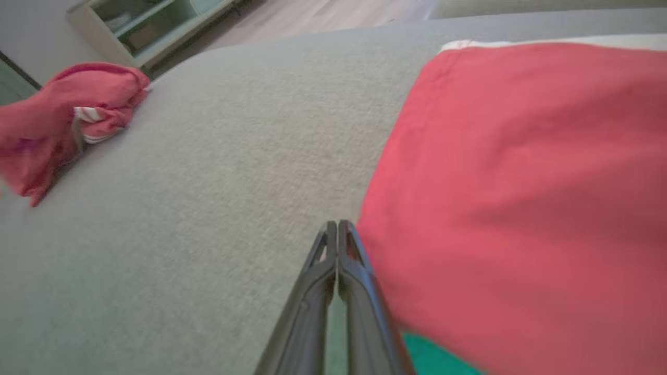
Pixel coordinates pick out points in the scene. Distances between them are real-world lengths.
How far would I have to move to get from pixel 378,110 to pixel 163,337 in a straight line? approx. 0.173 m
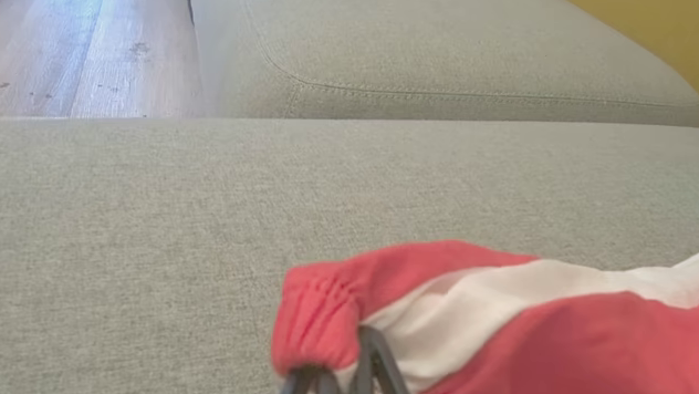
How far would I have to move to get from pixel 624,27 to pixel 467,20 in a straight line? approx. 0.372 m
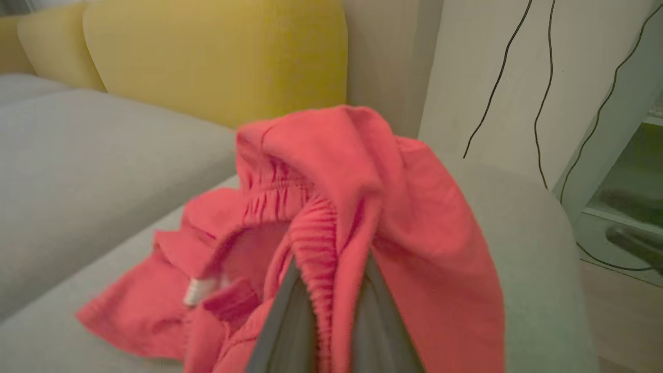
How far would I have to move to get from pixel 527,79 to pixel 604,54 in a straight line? approx. 0.173 m
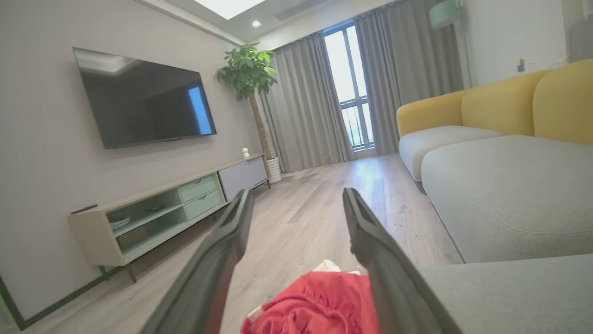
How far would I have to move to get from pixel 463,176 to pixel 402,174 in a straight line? approx. 1.497 m
